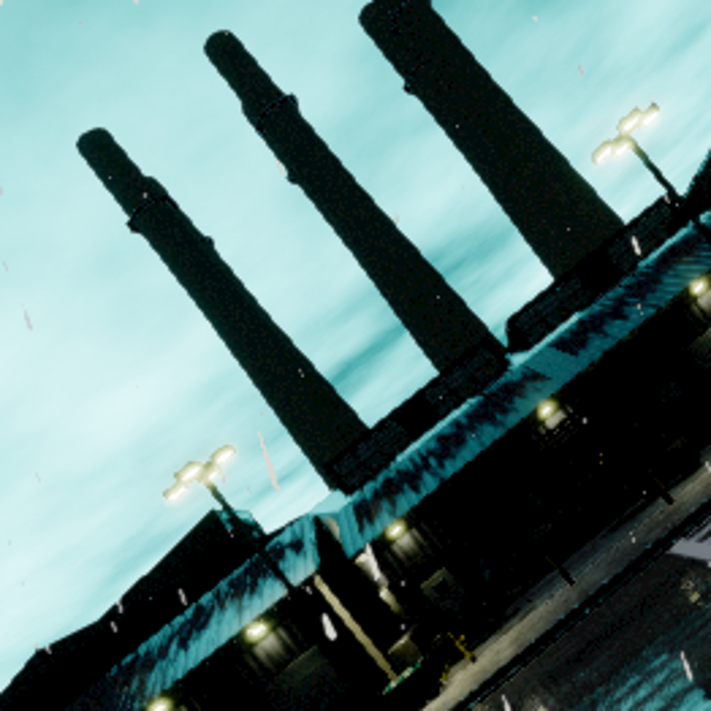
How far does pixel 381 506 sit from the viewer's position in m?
38.0

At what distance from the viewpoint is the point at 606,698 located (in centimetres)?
1249

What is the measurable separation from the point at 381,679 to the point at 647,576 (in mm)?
18189

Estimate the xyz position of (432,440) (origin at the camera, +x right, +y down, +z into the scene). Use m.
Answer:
(3.80, 4.18, 40.81)

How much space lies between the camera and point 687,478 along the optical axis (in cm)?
2848

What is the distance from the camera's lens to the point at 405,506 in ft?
118

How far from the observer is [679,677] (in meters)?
10.9

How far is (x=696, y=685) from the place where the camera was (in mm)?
10106

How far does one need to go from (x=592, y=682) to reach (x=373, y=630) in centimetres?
2160

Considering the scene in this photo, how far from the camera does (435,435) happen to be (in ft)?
135

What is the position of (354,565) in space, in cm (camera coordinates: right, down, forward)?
(5, 868, 3500)

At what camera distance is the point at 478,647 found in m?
28.9

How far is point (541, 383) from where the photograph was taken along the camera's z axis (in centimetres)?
3715

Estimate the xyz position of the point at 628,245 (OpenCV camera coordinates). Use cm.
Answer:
(1441, -561, 4491)

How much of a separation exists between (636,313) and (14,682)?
1178 inches

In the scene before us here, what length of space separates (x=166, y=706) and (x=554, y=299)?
2673 cm
